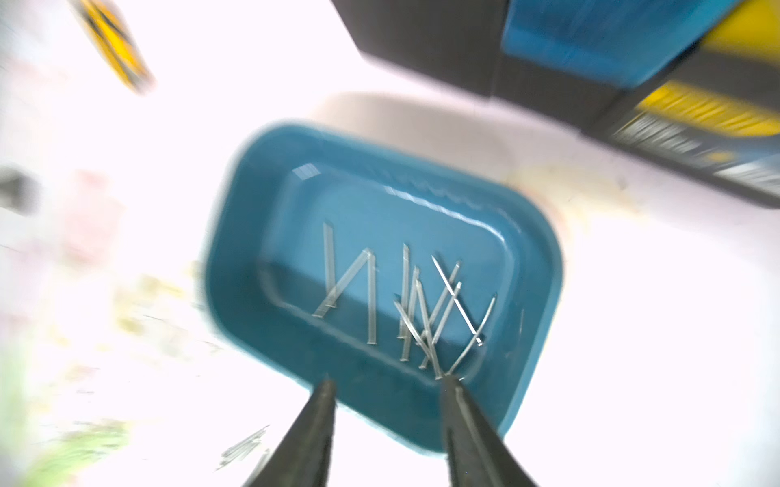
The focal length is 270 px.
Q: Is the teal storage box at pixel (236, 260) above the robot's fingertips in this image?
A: yes
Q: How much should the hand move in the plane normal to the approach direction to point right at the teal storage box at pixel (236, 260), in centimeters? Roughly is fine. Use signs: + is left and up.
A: [+13, -4]
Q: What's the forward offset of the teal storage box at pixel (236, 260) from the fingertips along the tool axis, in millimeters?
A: 143
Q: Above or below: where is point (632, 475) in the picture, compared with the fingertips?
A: below
